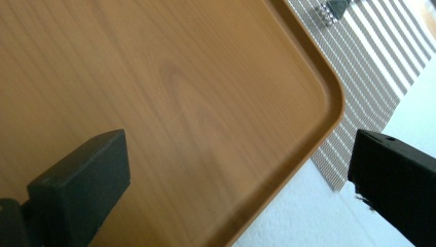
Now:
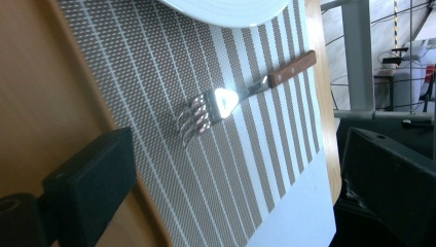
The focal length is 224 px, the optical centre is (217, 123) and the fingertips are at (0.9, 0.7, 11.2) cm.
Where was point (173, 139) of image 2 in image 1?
[313, 29]
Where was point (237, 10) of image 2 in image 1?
out of view
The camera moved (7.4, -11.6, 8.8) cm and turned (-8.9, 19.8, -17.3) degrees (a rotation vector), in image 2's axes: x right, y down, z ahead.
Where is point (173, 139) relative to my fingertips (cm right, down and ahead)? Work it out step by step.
In image 1: (313, 29)
Lens distortion: small
With the camera's turn undone = (313, 29) rotated by (8.9, -19.8, 17.3) degrees = (262, 19)
Shift in y = 19 - 139 = -120 px
Pixels from centre = 19 - 123 = -104 px
Depth = (focal length * move down - pixels from centre * move ahead) / shift = (224 * (-11.6) - (-104) * 8.8) / (-120) = (-2598.4 - (-915.2)) / (-120) = -1683.2 / (-120) = 14.0 cm
Right of the camera = (x - centre x) * depth / focal length = (173 - 217) * 14.0 / 224 = -2.8 cm
Down from the camera = (y - centre y) * depth / focal length = (139 - 123) * 14.0 / 224 = 1.0 cm
From the fingertips = (right, down, depth) - fingertips = (-2.8, 1.0, 14.0) - (0.9, 0.7, 11.2) = (-3.7, 0.3, 2.8) cm
Would closing now pinch that exact spot? no
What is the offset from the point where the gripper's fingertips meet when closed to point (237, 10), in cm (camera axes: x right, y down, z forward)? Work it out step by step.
In image 1: out of view, so can't triangulate
Depth by eye ≈ 12.5 cm
Right of the camera = (x - centre x) * depth / focal length = (237 - 217) * 12.5 / 224 = 1.1 cm
Down from the camera = (y - centre y) * depth / focal length = (10 - 123) * 12.5 / 224 = -6.3 cm
From the fingertips = (right, down, depth) - fingertips = (1.1, -6.3, 12.5) - (0.9, 0.7, 11.2) = (0.2, -7.0, 1.3) cm
Would closing now pinch that exact spot? no
